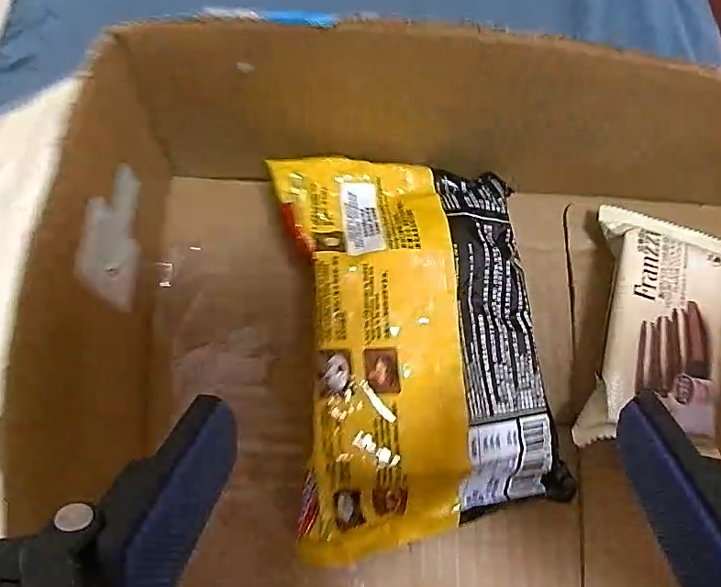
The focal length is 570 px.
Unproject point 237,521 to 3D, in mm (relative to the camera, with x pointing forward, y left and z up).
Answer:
(231, 55, -100)

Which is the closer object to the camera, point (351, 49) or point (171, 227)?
point (351, 49)

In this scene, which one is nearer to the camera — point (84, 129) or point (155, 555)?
point (155, 555)

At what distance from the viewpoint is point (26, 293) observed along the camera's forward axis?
0.149 m

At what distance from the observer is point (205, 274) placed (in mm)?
259

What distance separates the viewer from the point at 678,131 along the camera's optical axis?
22.0 centimetres

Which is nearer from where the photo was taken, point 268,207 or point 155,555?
point 155,555

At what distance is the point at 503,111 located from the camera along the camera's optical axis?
21.6 cm

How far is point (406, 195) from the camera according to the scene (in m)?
0.241

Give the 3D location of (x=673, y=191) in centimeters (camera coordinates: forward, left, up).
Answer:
(27.1, -17.0, 5.3)

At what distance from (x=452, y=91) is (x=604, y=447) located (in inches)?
6.93

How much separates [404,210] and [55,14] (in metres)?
0.814

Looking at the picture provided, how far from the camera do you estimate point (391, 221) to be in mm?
232

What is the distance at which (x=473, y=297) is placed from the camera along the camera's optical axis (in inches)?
8.95

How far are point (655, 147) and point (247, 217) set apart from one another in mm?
198

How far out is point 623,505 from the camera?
0.237 meters

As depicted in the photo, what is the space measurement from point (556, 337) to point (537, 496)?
3.00 inches
